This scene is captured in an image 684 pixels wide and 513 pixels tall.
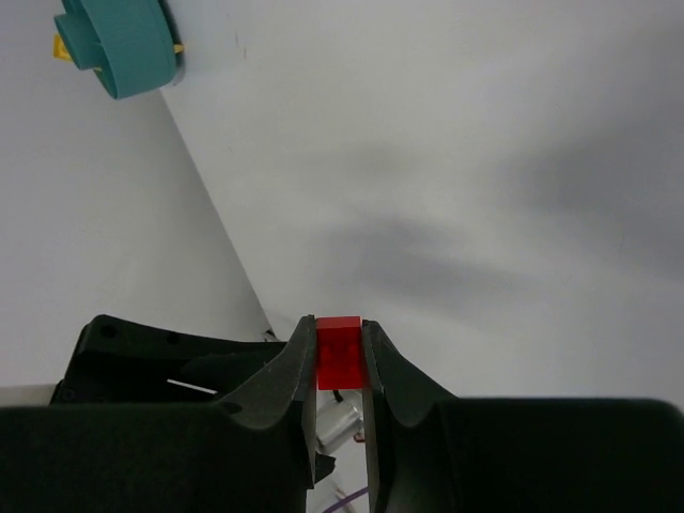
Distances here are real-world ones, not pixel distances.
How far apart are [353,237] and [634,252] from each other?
0.865 feet

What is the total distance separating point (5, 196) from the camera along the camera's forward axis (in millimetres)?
683

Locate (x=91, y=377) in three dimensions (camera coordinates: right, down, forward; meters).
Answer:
(-0.131, 0.059, 0.211)

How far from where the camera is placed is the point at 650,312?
0.224 m

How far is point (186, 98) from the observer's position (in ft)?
2.056

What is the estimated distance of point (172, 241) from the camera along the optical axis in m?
0.833

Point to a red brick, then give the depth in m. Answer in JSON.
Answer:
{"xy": [339, 359], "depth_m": 0.144}

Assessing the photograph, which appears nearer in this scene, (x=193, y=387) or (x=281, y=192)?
(x=193, y=387)

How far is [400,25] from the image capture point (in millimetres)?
262

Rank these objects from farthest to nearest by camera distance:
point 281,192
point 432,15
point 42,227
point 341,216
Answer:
1. point 42,227
2. point 281,192
3. point 341,216
4. point 432,15

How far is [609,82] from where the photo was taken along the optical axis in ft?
0.616

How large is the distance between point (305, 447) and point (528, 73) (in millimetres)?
219

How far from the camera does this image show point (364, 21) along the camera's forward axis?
0.931ft

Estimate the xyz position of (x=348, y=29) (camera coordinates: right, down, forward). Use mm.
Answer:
(-1, -167, 299)

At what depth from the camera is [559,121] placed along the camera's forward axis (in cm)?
21.4

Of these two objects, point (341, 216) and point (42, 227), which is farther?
point (42, 227)

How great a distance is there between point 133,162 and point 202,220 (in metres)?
0.165

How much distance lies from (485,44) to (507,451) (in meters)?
0.242
